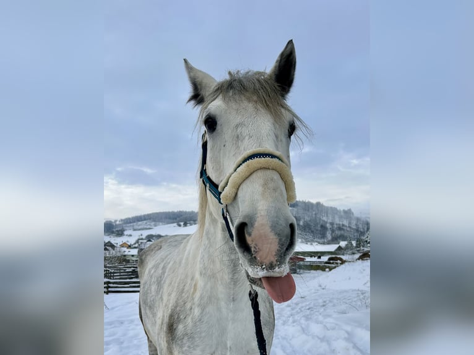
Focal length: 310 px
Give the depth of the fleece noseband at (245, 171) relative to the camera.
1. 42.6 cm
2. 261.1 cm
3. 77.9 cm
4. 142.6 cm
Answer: 3. 77.9 cm
